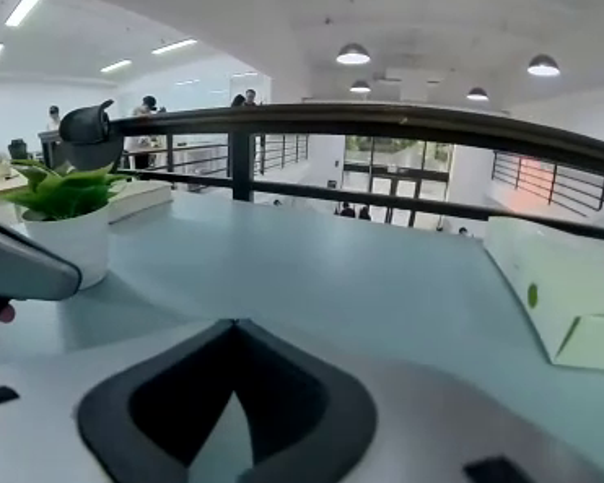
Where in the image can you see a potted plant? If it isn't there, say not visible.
column 69, row 230
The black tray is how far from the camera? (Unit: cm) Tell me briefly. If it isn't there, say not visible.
not visible
